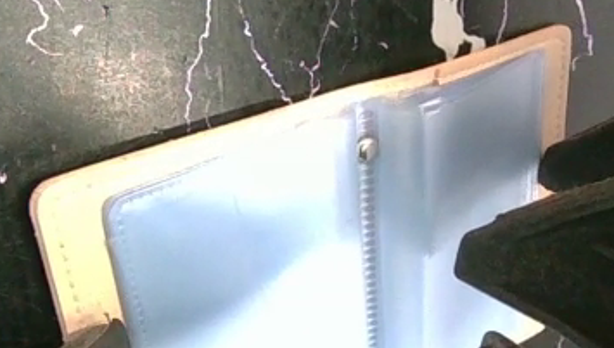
> what depth is point (281, 345) at
(Unit: m) Tell me briefly.
About 0.183 m.
> How far apart are point (549, 61) and point (393, 26) in real space, point to point? (Unit: m) Tell me briefly.
Roughly 0.060 m.
> Checking: how far is point (281, 345) from point (424, 101)? (Unit: m) Tell me briefly.
Just about 0.069 m.
> What is the distance between the camera and point (424, 101)? (Unit: m) Tell me briefly.
0.181 m from the camera.
> Who is nearer to the camera, point (28, 44) or point (393, 26)? Answer in a sentence.
Point (28, 44) is closest.
